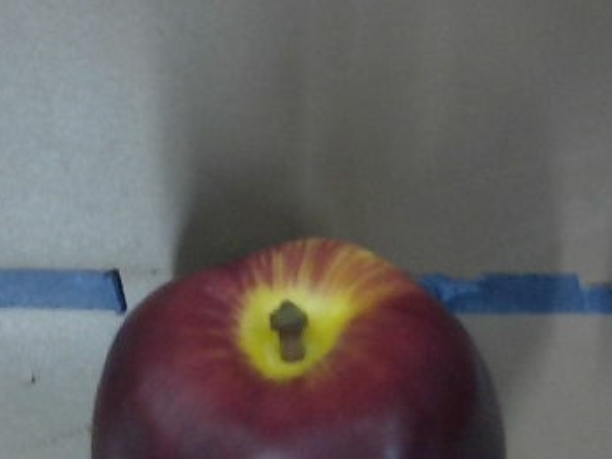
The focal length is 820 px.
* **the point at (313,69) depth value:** 161mm
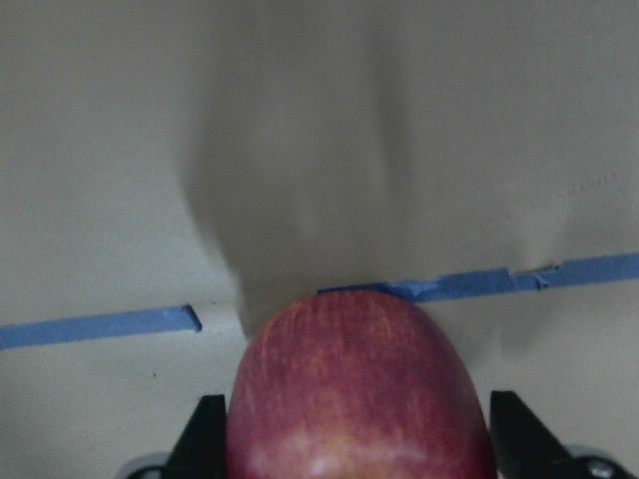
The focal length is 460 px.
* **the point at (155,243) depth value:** 138mm
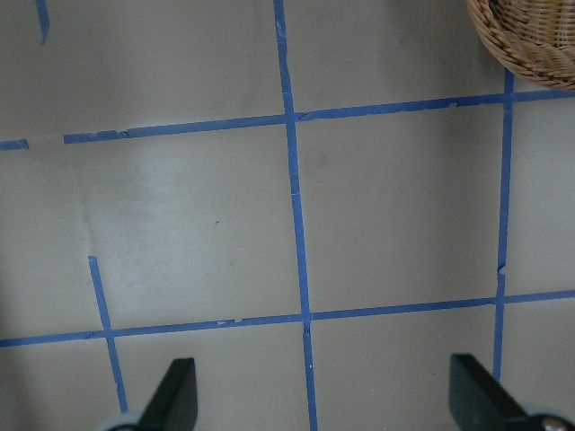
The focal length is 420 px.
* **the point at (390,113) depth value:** 449mm
